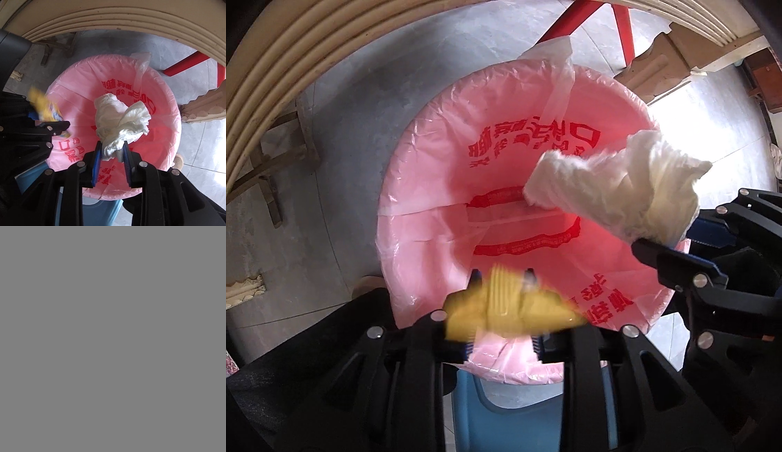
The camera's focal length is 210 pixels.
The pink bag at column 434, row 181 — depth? Around 17.2 centimetres
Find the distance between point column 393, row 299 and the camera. Around 12.1 centimetres
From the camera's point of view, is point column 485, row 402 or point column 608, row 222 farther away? Point column 485, row 402
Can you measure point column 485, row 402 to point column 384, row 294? Around 23.1 centimetres
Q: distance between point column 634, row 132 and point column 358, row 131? Around 50.0 centimetres
